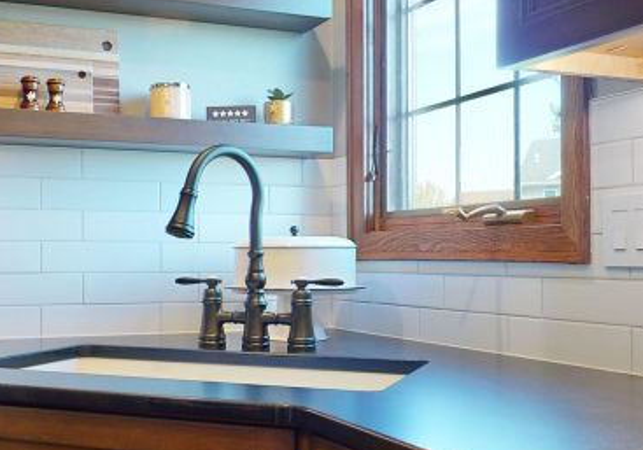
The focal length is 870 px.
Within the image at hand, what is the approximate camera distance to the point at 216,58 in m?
2.30

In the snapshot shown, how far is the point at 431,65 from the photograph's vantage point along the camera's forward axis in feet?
7.15

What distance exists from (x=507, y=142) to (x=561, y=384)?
26.6 inches

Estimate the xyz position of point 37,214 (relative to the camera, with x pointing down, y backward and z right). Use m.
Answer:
(-0.03, -2.09, -0.70)

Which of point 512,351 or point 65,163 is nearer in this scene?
point 512,351

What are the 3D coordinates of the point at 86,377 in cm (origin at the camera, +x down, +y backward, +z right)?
(26, -144, -40)

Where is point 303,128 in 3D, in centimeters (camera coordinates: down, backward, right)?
(-24, -217, -5)

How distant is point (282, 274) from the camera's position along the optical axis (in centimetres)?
193

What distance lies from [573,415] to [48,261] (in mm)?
1412

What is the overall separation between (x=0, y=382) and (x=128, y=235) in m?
0.85

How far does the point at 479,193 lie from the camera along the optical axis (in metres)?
1.97

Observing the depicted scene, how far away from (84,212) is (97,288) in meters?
0.19

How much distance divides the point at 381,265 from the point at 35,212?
862mm

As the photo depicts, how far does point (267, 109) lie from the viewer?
2.26 meters

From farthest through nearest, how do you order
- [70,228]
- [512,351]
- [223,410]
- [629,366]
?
[70,228], [512,351], [629,366], [223,410]

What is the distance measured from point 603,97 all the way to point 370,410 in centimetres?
75

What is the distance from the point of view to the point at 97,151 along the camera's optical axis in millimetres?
2150

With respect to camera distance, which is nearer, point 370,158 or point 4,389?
point 4,389

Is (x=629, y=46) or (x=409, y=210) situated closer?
(x=629, y=46)

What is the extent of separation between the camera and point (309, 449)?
1.20 meters

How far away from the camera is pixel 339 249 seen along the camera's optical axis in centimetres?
195

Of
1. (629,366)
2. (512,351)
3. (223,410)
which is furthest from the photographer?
(512,351)

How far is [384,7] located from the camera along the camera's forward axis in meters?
2.31
